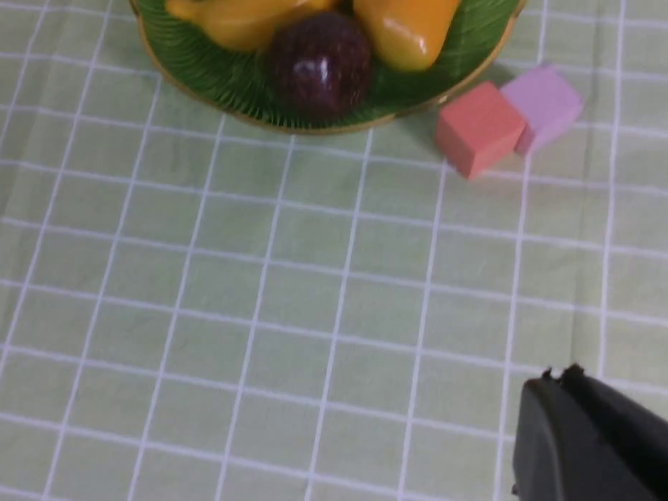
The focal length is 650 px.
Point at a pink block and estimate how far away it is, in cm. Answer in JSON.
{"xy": [539, 92], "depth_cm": 36.4}
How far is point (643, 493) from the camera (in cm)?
8.0
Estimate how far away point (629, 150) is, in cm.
38.3
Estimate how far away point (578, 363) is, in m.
0.351
